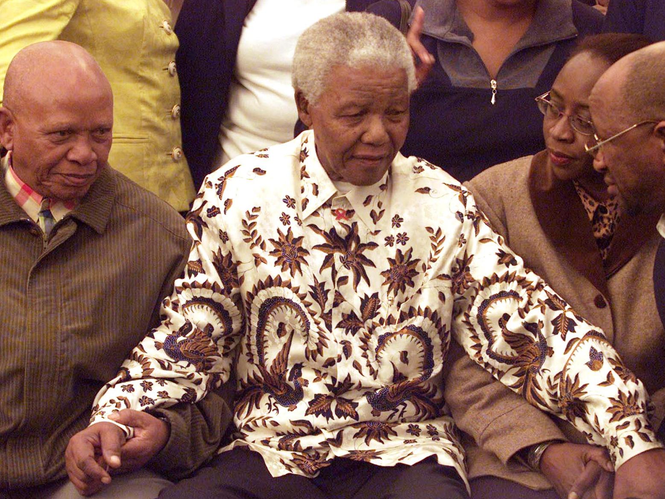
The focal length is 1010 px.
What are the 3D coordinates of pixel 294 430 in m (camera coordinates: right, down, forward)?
(-0.10, 0.49, 2.72)

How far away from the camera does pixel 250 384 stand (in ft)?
9.34

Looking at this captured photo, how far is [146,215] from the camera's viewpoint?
9.41 ft

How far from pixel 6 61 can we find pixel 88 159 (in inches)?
24.4

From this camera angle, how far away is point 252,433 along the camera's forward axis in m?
2.79

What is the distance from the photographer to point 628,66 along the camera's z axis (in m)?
2.43

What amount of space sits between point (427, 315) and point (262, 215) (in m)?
0.52

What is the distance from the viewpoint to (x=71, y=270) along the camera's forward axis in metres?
2.73

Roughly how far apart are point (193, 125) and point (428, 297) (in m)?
1.37

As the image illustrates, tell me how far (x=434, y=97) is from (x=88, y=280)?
126cm

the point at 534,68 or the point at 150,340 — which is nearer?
the point at 150,340

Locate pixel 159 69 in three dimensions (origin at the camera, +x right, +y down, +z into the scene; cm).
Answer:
(-59, -61, 345)

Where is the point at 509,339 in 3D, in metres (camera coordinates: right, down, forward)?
(0.48, 0.25, 2.75)

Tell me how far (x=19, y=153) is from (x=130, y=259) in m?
0.41

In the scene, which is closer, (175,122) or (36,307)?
(36,307)

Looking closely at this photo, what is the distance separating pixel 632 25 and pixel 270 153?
1257mm

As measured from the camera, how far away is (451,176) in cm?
316

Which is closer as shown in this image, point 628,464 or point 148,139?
point 628,464

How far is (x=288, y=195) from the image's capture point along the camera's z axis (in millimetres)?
2786

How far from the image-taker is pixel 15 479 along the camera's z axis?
8.57ft

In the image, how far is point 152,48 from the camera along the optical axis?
3390 mm
